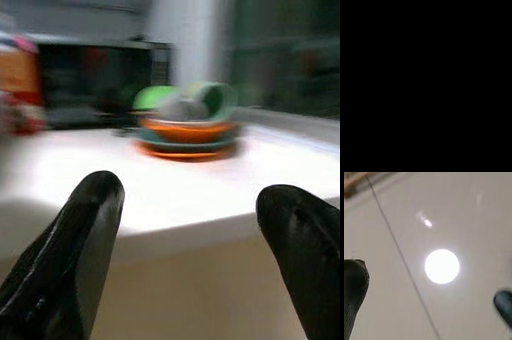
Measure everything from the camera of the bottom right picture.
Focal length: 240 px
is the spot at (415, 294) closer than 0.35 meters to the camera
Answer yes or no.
No.
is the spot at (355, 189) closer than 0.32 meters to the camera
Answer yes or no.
No.
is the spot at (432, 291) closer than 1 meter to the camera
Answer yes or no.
Yes.
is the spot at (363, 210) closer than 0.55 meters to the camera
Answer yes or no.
No.
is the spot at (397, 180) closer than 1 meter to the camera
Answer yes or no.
Yes.
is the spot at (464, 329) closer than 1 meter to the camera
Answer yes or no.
Yes.
